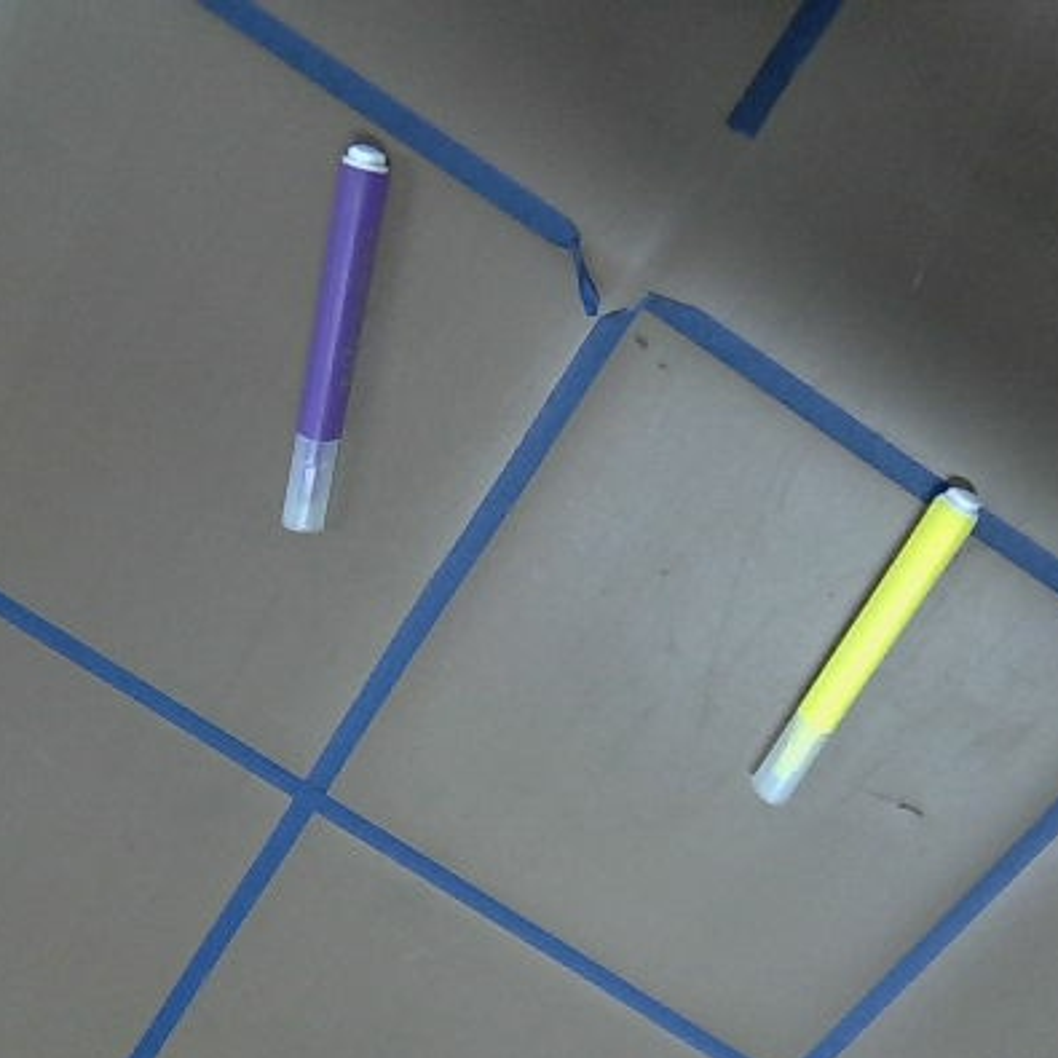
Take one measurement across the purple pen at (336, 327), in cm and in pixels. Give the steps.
Actual size ≈ 13.6 cm
Opposite edges: (302, 532), (368, 146)
Apparent size = √((368 - 302)² + (532 - 146)²) = 392 px
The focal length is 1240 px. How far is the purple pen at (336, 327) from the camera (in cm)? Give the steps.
Distance from the camera = focal length · actual size / apparent size = 1240 · 13.6 / 392 = 43.0 cm
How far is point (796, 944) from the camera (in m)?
0.50
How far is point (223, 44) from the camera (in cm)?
39.9
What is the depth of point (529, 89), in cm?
39.2
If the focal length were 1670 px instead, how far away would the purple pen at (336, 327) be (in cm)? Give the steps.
Distance from the camera = focal length · actual size / apparent size = 1670 · 13.6 / 392 = 57.9 cm
